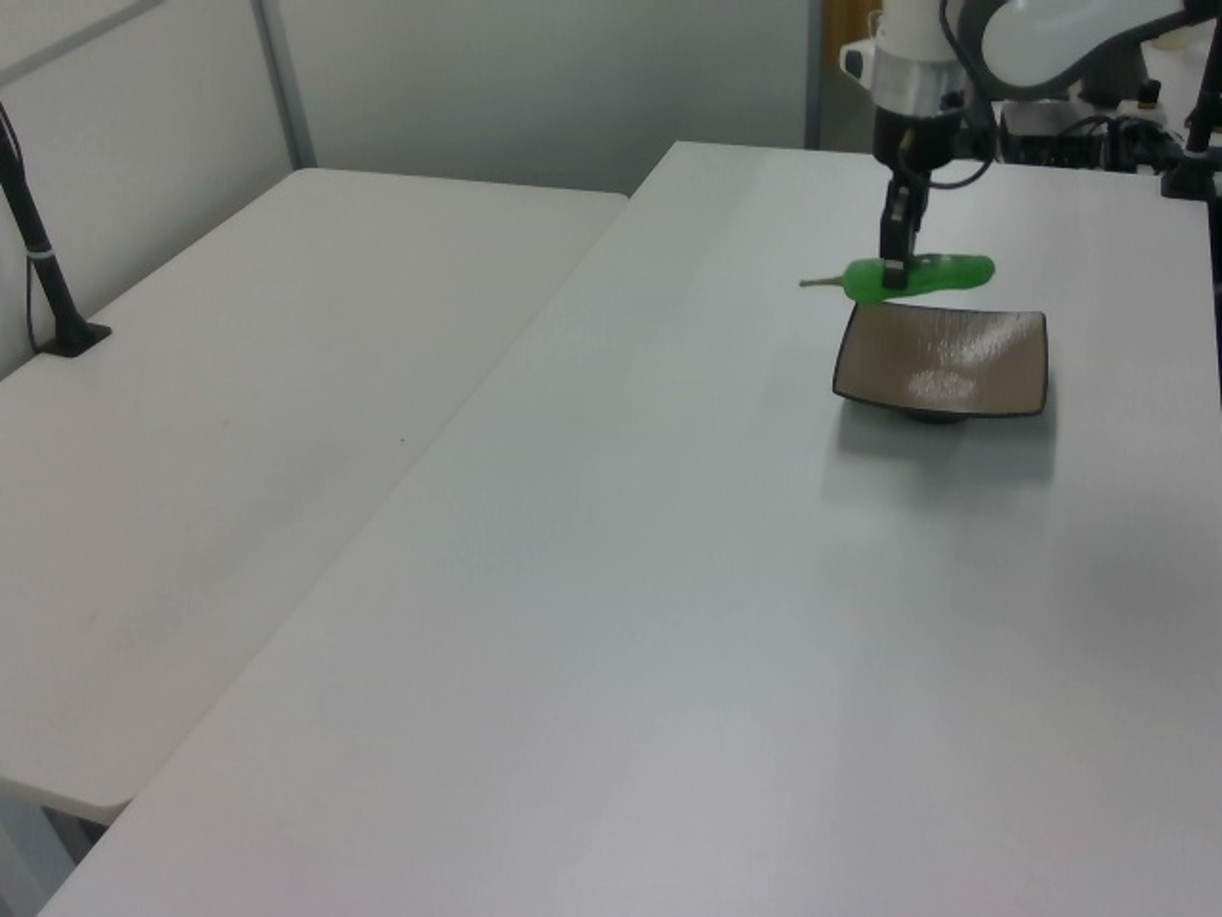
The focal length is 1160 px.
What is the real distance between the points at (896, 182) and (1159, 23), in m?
0.267
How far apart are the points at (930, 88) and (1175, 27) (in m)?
0.203
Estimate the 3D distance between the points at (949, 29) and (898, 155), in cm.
11.8
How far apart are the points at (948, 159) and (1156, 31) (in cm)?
23.3
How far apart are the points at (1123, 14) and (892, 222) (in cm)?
26.7
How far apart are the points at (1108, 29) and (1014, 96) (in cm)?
7.9
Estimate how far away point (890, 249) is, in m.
1.083
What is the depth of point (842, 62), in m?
1.066
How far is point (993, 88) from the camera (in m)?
0.886
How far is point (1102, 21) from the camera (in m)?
0.827
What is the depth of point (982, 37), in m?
0.857
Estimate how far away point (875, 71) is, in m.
1.006
